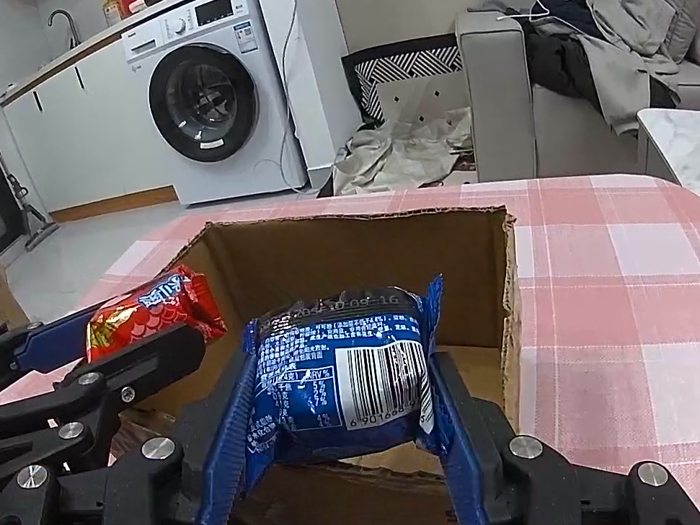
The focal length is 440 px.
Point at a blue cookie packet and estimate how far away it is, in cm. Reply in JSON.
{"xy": [342, 367], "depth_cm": 10.6}
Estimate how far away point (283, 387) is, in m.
0.105
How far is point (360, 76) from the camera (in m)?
2.183
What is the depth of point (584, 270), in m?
0.361
